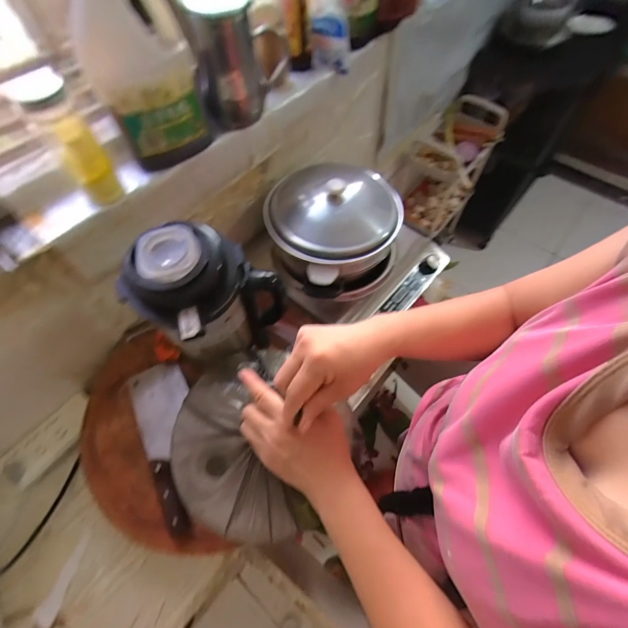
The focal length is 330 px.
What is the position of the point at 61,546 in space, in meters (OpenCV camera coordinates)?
(-0.429, 0.395, 0.562)

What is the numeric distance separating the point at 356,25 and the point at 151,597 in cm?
116.5

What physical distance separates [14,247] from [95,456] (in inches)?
13.90

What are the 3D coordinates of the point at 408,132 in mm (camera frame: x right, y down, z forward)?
(338, -652, 1187)

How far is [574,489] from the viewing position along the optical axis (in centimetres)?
20.8

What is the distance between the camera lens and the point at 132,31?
1.367 feet

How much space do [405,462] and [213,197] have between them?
56.9cm

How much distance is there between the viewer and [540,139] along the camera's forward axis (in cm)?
132.7

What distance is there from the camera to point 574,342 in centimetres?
23.3

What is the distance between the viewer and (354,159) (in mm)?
920

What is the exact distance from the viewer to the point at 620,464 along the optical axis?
0.20 m

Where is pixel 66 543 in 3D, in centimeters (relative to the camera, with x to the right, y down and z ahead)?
(-42.3, 39.1, 56.3)

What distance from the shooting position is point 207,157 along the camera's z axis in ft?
1.90

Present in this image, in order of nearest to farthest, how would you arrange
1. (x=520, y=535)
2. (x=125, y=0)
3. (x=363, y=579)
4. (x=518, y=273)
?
(x=520, y=535), (x=363, y=579), (x=125, y=0), (x=518, y=273)

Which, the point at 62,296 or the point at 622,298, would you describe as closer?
the point at 622,298

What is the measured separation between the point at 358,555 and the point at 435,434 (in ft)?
0.59

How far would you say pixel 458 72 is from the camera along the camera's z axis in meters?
1.15

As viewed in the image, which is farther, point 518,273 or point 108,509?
point 518,273

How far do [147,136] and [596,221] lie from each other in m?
2.04

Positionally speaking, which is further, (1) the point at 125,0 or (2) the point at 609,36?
(2) the point at 609,36

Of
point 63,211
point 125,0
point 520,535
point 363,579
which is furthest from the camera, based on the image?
point 63,211

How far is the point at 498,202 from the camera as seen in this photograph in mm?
1559

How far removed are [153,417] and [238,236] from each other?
399 millimetres
